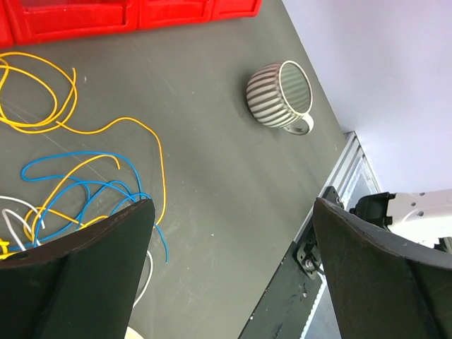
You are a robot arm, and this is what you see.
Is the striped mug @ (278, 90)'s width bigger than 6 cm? yep
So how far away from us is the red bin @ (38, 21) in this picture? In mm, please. Roughly 232 mm.
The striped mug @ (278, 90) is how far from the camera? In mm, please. Close to 398 mm.
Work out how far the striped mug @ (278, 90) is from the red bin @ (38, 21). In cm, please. Somewhere around 28.6 cm.
